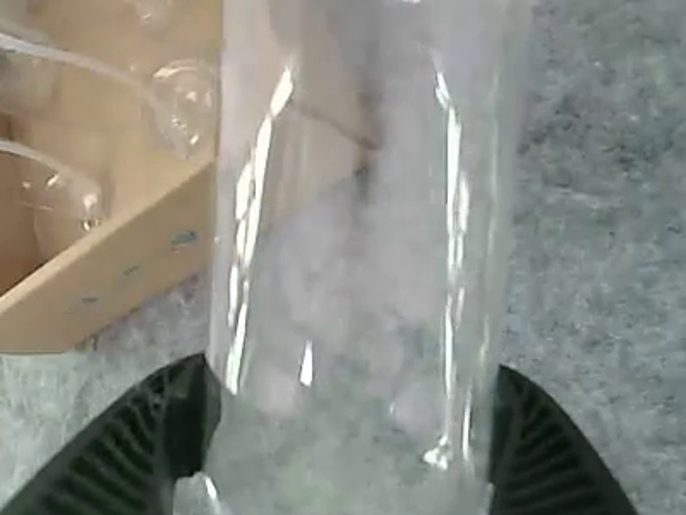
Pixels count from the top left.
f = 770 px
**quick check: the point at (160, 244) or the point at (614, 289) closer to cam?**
the point at (614, 289)

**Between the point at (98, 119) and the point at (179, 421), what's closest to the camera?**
the point at (179, 421)

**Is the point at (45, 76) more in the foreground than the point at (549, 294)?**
no

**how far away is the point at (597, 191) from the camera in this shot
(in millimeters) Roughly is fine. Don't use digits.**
two hundred four millimetres

